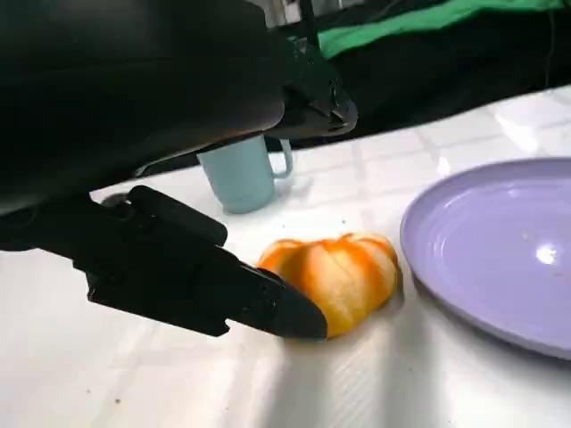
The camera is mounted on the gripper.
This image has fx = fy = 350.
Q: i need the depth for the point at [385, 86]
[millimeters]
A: About 712 millimeters.
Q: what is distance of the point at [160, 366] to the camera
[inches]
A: About 9.6 inches.
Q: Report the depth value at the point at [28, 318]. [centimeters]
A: About 33.5 centimeters.
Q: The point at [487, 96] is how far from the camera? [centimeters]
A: About 68.3 centimeters.
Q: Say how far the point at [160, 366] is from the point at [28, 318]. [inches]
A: About 7.4 inches.
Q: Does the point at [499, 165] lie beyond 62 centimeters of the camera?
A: No.
